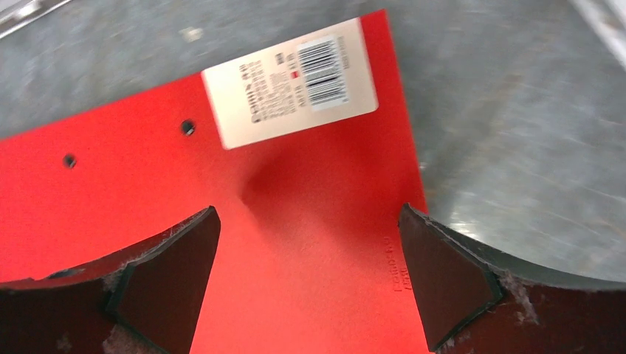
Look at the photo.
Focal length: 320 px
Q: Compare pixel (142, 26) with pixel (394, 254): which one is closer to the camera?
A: pixel (394, 254)
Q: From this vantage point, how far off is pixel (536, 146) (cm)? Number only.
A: 14.9
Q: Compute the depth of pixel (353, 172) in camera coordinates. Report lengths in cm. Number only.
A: 15.8
